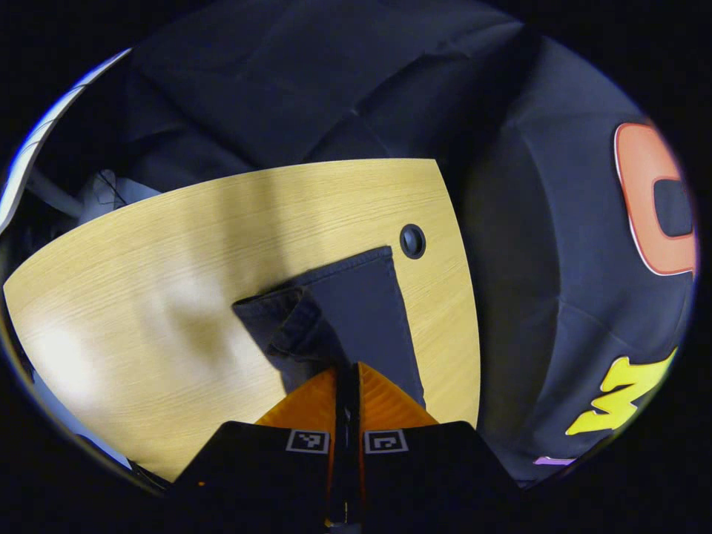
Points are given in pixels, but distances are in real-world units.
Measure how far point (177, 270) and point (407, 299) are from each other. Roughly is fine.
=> around 31cm
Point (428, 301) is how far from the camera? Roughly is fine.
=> around 38cm
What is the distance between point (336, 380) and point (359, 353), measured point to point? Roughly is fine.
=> around 18cm
